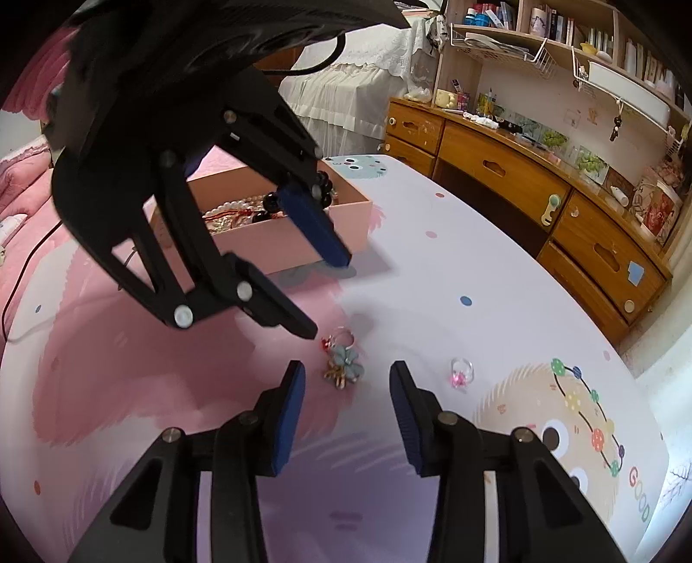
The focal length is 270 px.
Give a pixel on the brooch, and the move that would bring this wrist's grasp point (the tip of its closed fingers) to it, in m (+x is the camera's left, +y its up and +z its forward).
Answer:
(344, 361), offset (0.002, 0.000, 0.022)

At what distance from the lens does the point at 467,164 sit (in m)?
0.706

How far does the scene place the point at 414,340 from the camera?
0.168 metres

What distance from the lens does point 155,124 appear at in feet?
0.196

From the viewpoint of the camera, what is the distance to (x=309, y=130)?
4.584 ft

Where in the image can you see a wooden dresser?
(540, 186)

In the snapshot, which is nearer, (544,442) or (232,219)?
(544,442)

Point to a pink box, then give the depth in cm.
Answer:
(277,242), 18.1 cm

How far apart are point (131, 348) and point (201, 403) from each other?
0.076 meters

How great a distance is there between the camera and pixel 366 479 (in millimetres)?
109

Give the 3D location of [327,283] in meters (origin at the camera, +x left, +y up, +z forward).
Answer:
(0.015, 0.011, 0.197)

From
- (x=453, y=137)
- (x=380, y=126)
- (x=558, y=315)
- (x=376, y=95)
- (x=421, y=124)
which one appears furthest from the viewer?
(x=380, y=126)

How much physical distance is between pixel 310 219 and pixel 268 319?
0.189 ft

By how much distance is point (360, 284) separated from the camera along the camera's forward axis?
0.199 meters

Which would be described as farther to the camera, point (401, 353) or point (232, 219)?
point (232, 219)

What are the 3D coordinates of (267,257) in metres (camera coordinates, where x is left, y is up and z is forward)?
(0.059, 0.030, 0.187)

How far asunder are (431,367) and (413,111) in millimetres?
1020

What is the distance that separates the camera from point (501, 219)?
0.697m

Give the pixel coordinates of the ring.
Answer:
(339,337)

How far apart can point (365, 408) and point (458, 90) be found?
1.388 meters

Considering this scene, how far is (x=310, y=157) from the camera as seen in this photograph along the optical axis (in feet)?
0.433

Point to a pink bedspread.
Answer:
[21,173]
